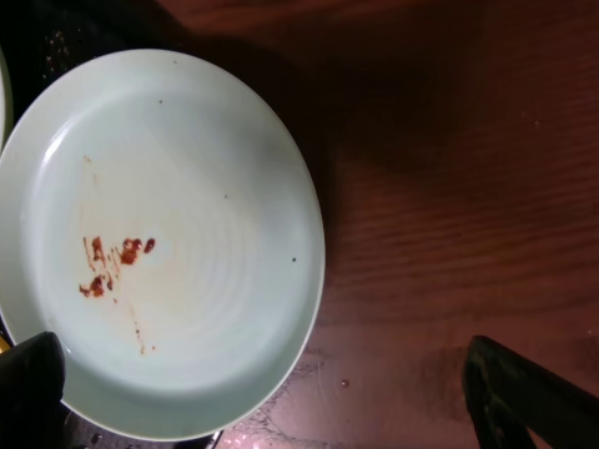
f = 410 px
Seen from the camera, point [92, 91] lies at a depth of 0.188 meters.
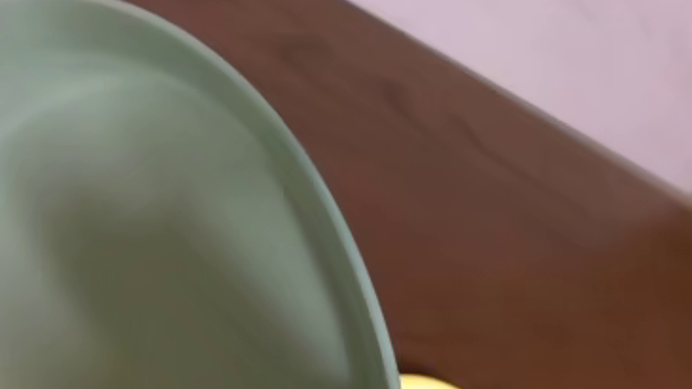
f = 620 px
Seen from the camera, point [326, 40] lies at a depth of 0.500 meters.
